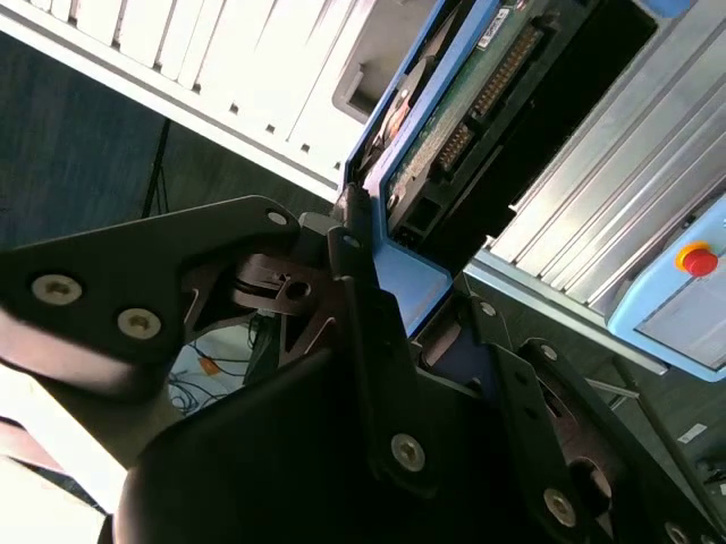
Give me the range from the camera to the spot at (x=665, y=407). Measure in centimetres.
The camera is 181.9 cm from the spot at (x=665, y=407).

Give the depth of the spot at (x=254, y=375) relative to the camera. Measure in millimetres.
Approximately 1269 mm.

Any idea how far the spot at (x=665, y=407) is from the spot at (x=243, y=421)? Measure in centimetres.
Looks like 222.6 cm.

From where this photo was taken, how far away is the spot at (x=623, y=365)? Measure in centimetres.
Roughly 164.7 cm.

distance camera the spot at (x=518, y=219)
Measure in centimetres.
Around 50.4 cm.

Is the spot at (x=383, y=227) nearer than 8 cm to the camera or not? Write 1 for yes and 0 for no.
0

